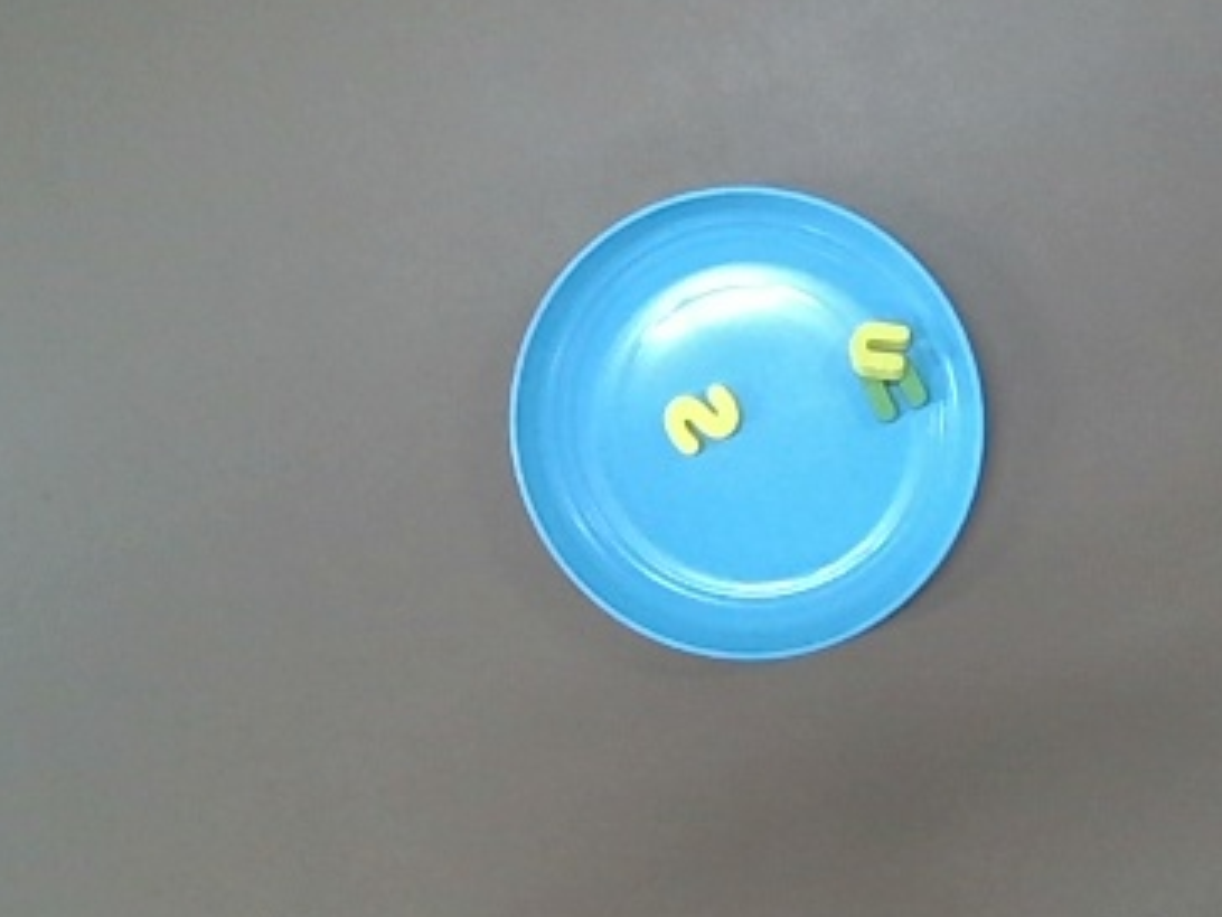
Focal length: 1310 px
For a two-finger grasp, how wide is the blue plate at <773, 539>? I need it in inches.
7.8

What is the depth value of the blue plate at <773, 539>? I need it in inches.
22.2

